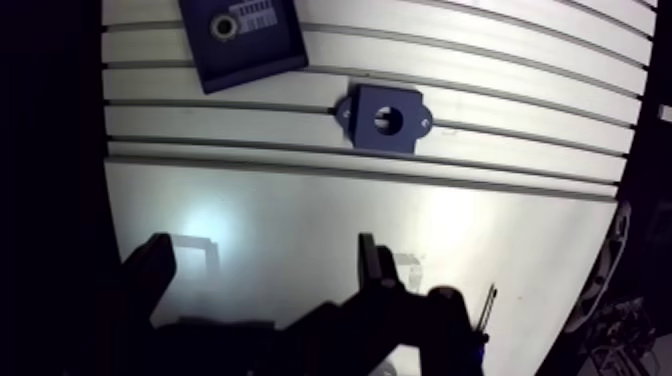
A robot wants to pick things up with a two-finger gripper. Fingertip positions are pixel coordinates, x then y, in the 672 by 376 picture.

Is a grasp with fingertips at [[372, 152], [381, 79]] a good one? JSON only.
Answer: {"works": true}

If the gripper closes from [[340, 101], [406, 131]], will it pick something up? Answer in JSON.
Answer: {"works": false, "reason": "finger_hits_object"}

